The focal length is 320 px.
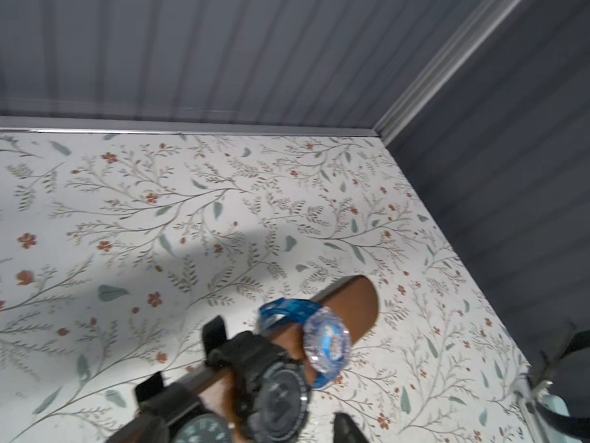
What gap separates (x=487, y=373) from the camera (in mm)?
561

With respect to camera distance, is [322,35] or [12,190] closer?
[12,190]

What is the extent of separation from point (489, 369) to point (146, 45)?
681 millimetres

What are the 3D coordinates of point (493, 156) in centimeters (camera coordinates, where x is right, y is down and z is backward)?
(37.6, -11.4, -71.6)

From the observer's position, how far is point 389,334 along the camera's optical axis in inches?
19.42

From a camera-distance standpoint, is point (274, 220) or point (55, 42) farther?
point (274, 220)

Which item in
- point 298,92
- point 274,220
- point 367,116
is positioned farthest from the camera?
point 367,116

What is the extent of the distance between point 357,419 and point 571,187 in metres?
0.53

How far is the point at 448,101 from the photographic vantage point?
0.77 m

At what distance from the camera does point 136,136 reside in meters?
0.44

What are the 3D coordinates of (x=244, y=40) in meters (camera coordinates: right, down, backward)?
(-0.075, -0.238, -0.475)

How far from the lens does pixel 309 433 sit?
0.35 m

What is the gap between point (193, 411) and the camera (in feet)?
0.52

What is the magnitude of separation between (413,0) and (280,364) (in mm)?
609

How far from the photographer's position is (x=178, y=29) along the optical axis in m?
0.41

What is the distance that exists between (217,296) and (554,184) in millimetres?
617

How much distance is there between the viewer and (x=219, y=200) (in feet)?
1.51

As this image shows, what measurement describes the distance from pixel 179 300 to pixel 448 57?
0.71 meters

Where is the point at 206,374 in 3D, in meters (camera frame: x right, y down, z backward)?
(-0.053, 0.086, -0.183)

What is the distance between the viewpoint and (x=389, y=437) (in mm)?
402

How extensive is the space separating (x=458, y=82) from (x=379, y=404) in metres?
0.63

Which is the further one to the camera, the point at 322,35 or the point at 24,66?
the point at 322,35

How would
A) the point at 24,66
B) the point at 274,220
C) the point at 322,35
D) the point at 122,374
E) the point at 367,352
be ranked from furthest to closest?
the point at 322,35
the point at 274,220
the point at 367,352
the point at 24,66
the point at 122,374
